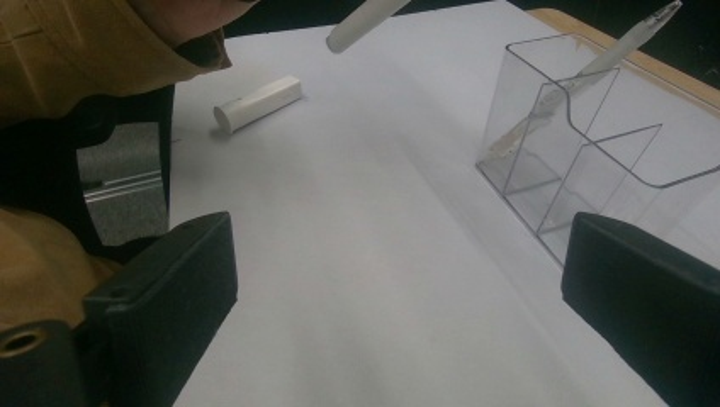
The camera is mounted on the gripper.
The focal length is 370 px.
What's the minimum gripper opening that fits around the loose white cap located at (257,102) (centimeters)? The estimated width of the loose white cap located at (257,102) is 2.7 cm.
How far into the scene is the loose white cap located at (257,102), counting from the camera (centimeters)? The loose white cap located at (257,102) has a depth from the camera of 34.7 cm.
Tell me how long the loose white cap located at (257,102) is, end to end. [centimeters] The estimate for the length of the loose white cap located at (257,102) is 8.9 cm.
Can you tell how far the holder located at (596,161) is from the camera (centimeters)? In this image, the depth of the holder located at (596,161) is roughly 19.4 cm.
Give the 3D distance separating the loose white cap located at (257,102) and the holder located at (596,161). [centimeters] In the real scene, the loose white cap located at (257,102) and the holder located at (596,161) are separated by 28.0 cm, point to point.
